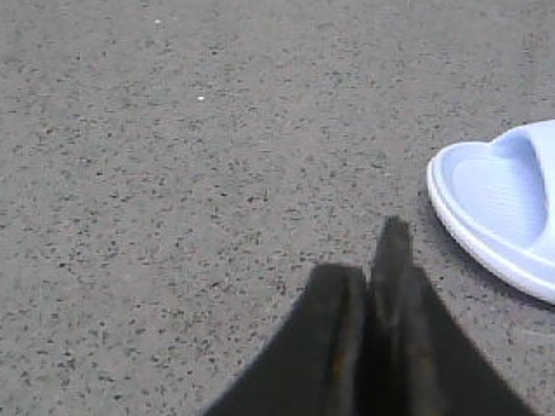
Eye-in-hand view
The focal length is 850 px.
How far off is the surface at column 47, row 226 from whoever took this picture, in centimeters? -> 40.8 cm.
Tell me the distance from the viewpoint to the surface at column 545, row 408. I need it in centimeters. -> 31.5 cm.
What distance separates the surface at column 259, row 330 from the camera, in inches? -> 13.8 in.
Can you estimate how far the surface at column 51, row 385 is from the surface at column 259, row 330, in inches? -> 3.1 in.
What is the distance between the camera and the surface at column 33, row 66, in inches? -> 20.6 in.
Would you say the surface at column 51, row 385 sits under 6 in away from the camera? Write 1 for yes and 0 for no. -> 0
